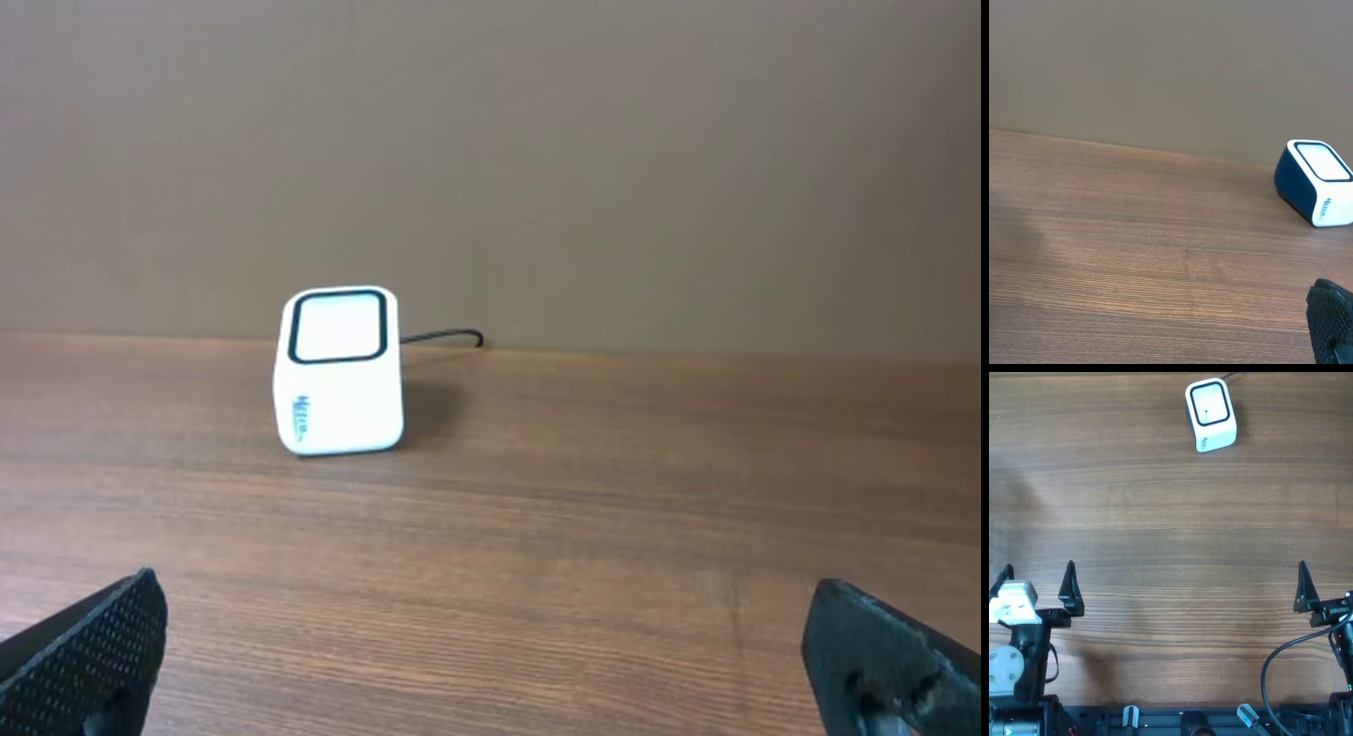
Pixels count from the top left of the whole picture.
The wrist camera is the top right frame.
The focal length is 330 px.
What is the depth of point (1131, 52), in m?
0.548
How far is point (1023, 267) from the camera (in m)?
0.323
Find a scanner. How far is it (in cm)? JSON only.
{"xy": [1318, 182], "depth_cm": 45.5}
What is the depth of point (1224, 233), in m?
0.427
